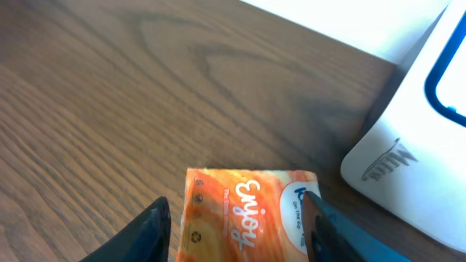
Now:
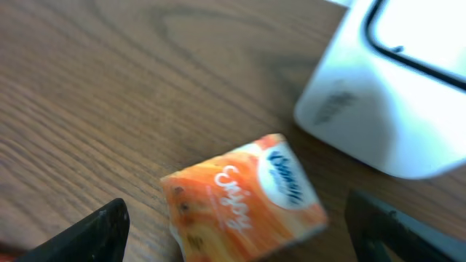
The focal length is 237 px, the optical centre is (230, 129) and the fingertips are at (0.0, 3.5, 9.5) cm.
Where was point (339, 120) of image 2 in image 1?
[393, 180]
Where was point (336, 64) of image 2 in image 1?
[393, 121]
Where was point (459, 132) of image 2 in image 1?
out of view
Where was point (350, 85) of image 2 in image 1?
[409, 145]
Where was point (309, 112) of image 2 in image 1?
[358, 166]
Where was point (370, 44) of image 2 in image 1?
[434, 106]
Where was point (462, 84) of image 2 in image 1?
out of view
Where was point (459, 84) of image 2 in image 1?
out of view
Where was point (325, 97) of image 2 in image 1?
[380, 153]
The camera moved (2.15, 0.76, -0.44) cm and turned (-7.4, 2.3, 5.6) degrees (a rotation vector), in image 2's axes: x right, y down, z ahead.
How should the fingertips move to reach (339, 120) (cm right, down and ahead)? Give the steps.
In image 1: (393, 180)
Lens distortion: small
Corrected for the turn = (393, 180) rotated by (7.4, -2.3, -5.6) degrees = (380, 133)
Parallax in x = 380 - 339 = 41 px
Pixels from centre = 380 - 230 = 150 px
Depth = (focal length * move right - pixels from centre * move ahead) / parallax = (237 * 2.15 - 150 * (-0.44)) / 41 = (509.55 - (-66)) / 41 = 575.55 / 41 = 14.0 cm
Right of the camera = (x - centre x) * depth / focal length = (339 - 230) * 14.0 / 237 = 6.4 cm
Down from the camera = (y - centre y) * depth / focal length = (120 - 129) * 14.0 / 237 = -0.5 cm
From the fingertips = (right, down, depth) - fingertips = (6.4, -0.5, 14.0) - (0.0, 3.5, 9.5) = (6.4, -4.0, 4.5) cm
Would closing now pinch that exact spot? no
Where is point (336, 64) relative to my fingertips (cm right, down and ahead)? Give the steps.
In image 1: (393, 121)
Lens distortion: small
Corrected for the turn = (393, 121) rotated by (7.4, -2.3, -5.6) degrees = (379, 75)
Parallax in x = 379 - 336 = 43 px
Pixels from centre = 379 - 230 = 149 px
Depth = (focal length * move right - pixels from centre * move ahead) / parallax = (237 * 2.15 - 149 * (-0.44)) / 43 = (509.55 - (-65.56)) / 43 = 575.11 / 43 = 13.4 cm
Right of the camera = (x - centre x) * depth / focal length = (336 - 230) * 13.4 / 237 = 6.0 cm
Down from the camera = (y - centre y) * depth / focal length = (64 - 129) * 13.4 / 237 = -3.7 cm
From the fingertips = (right, down, depth) - fingertips = (6.0, -3.7, 13.4) - (0.0, 3.5, 9.5) = (6.0, -7.2, 3.9) cm
Would closing now pinch that exact spot? no
